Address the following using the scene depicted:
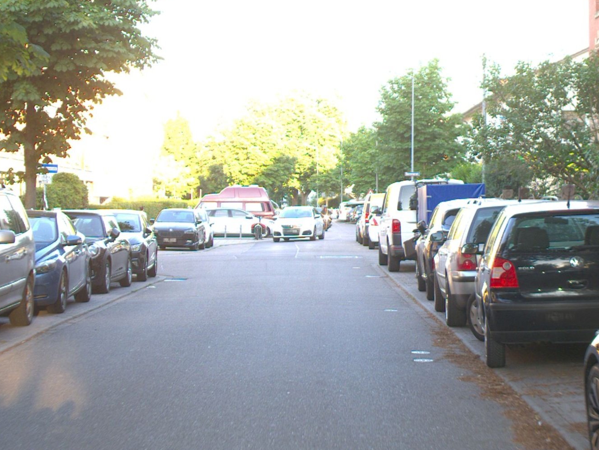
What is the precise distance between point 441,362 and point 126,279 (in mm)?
13424

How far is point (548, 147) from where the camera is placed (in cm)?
3951

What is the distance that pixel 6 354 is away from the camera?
15.8m

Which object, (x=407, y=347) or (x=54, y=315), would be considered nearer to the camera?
(x=407, y=347)

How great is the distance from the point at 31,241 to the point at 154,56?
1504cm

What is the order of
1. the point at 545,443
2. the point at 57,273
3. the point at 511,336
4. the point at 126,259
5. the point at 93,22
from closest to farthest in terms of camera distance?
the point at 545,443
the point at 511,336
the point at 57,273
the point at 126,259
the point at 93,22

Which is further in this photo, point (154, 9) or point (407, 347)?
point (154, 9)

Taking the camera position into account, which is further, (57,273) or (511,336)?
(57,273)

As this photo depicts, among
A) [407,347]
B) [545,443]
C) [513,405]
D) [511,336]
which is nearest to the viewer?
[545,443]

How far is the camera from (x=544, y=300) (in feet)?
43.7

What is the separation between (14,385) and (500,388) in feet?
13.5

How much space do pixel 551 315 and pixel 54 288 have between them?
9.24 metres

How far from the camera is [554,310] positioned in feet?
43.4

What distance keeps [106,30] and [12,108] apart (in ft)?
8.96

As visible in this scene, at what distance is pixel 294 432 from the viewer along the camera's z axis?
1020 cm

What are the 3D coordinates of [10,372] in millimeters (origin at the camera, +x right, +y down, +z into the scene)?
(-2653, 1340, 14194)

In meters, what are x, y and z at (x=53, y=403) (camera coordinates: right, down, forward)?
(-1.89, 1.36, 11.87)

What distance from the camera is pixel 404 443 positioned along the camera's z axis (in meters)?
9.78

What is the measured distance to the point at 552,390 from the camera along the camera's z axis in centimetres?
1228

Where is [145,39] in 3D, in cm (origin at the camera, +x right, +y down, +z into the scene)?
(-312, -373, 3140)

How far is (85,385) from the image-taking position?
1292 centimetres

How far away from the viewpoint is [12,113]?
30464 millimetres

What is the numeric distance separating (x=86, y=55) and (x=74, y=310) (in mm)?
9790
